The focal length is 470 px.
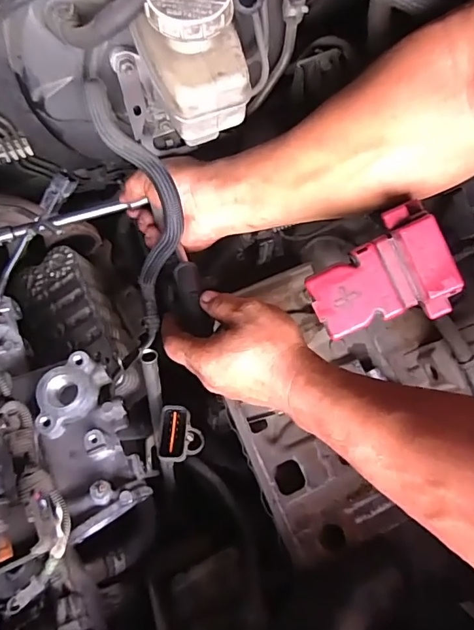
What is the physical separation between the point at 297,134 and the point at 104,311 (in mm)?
304

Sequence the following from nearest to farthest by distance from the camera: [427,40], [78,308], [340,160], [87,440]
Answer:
[427,40] → [340,160] → [87,440] → [78,308]

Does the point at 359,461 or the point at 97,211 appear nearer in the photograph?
the point at 359,461

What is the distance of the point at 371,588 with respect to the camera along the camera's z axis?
41.0cm

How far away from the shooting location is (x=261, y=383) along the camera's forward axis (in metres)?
0.36

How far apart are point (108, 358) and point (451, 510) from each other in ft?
1.17

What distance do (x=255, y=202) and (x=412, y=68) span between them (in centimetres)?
15.7

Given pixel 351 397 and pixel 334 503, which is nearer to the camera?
pixel 351 397

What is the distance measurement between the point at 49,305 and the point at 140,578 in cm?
30.5

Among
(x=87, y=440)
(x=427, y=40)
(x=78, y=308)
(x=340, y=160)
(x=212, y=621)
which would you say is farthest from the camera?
(x=78, y=308)

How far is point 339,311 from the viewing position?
1.067ft

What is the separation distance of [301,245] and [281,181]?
0.16 metres

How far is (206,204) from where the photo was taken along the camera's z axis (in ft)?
1.40

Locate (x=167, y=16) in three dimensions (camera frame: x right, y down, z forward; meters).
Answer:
(-0.043, -0.183, 0.283)

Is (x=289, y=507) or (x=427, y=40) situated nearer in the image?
(x=427, y=40)

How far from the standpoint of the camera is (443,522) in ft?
0.94

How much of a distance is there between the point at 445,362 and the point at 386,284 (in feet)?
0.57

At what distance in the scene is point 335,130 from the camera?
34.4 centimetres

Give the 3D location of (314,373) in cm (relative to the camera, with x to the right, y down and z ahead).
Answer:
(5.6, 4.2, 34.5)

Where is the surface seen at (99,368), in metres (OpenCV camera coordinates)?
(-0.124, 0.048, 0.432)

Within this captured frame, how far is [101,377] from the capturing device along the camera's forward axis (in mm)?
435

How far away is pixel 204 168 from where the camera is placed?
42.5 centimetres

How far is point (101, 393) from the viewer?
454 mm
